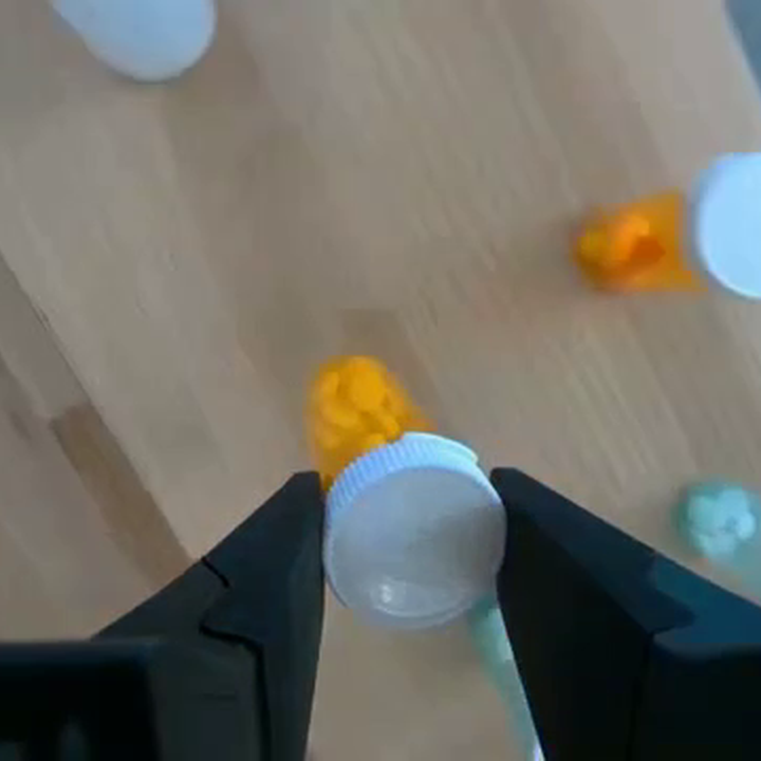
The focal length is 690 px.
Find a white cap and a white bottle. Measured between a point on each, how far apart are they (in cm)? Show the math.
White cap: at (413, 548), depth ≈ 9.3 cm
White bottle: at (151, 34), depth ≈ 14.3 cm
Difference across the image ≈ 10.8 cm
Depth difference = 14.3 - 9.3 = 5.0 cm
Straight-line distance = sqrt(difference across the image^2 + depth difference^2) = sqrt(10.8^2 + 5.0^2) = 11.9 cm
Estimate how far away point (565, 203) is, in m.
0.184
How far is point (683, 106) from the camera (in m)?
0.184
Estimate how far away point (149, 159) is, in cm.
17.2
